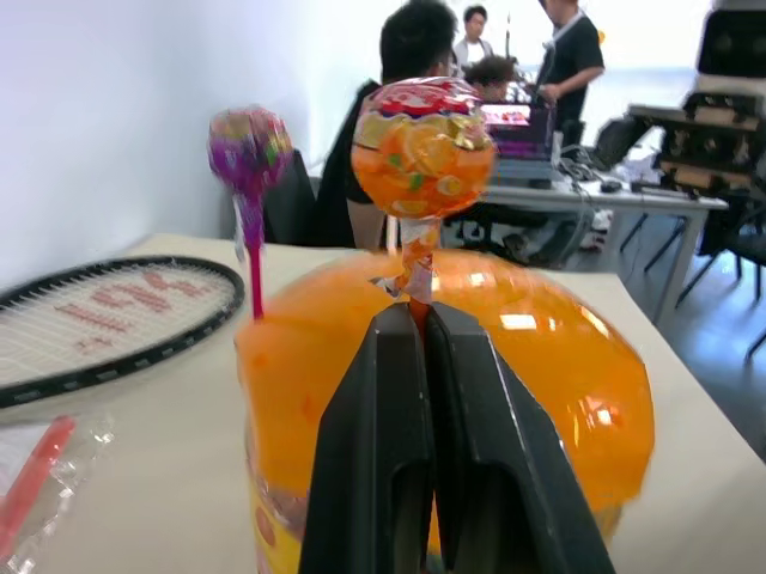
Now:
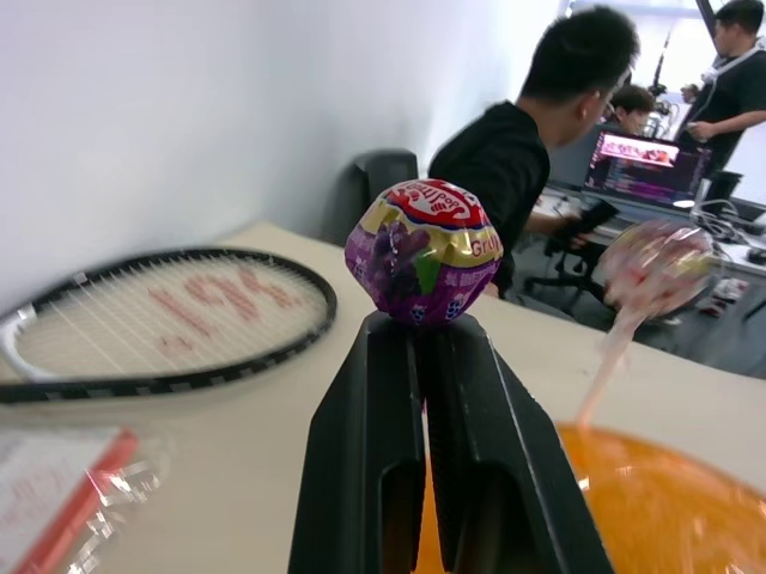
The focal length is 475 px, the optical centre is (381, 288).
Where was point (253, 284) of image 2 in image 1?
[160, 284]
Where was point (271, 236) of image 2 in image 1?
[168, 243]
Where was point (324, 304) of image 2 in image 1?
[232, 287]
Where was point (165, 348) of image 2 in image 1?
[83, 349]
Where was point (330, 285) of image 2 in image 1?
[235, 270]
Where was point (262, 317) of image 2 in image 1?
[174, 307]
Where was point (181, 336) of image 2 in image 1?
[97, 337]
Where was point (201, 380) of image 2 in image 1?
[126, 366]
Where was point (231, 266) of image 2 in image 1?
[135, 273]
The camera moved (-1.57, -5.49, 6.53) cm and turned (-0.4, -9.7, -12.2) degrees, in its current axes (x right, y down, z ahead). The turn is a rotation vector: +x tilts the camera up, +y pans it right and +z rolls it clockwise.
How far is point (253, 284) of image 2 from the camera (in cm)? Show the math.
Match in image 1: (160, 284)
Lens distortion: small
With the camera's turn undone = (160, 284) rotated by (0.4, 9.7, 12.2) degrees = (257, 245)
Disparity in y = 245 - 284 = -39 px
Pixels from centre = 245 - 288 = -43 px
Depth = (focal length * move down - pixels from centre * move ahead) / disparity = (475 * (-5.49) - (-43) * 6.53) / (-39) = (-2607.75 - (-280.79)) / (-39) = -2326.96 / (-39) = 59.7 cm
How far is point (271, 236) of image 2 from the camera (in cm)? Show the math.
Match in image 1: (168, 243)
Lens distortion: small
With the camera's turn undone = (168, 243) rotated by (0.4, 9.7, 12.2) degrees = (271, 209)
Disparity in y = 209 - 236 = -27 px
Pixels from centre = 209 - 288 = -79 px
Depth = (focal length * move down - pixels from centre * move ahead) / disparity = (475 * (-5.49) - (-79) * 6.53) / (-27) = (-2607.75 - (-515.87)) / (-27) = -2091.88 / (-27) = 77.5 cm
